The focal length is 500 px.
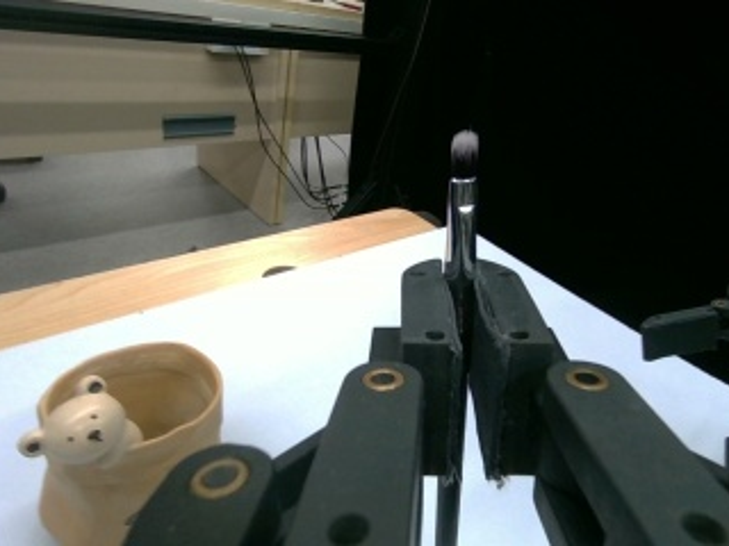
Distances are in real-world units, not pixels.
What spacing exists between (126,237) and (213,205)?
0.363 m

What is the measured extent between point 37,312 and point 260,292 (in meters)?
0.173

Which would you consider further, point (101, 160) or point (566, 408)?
point (101, 160)

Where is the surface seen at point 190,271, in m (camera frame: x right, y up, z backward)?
(-0.167, 0.001, -0.495)

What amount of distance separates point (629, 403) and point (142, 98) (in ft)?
4.918

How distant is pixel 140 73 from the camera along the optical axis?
1.308m

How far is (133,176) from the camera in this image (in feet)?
6.505

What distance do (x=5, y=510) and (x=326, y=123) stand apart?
64.00 inches

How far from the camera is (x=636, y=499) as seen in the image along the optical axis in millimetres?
49

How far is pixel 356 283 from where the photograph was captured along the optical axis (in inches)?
19.38

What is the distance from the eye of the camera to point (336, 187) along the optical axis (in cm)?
200.4

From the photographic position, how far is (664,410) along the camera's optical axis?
39.9 cm

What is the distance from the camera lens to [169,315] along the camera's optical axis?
16.07 inches

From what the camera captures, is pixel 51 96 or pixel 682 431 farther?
pixel 51 96

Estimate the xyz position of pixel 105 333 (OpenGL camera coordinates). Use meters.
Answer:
(-0.189, -0.045, -0.380)

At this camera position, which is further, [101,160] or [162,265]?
[101,160]

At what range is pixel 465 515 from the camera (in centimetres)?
29.5

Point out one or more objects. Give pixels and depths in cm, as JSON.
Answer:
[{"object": "thin brush", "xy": [463, 217], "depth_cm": 9.3}]
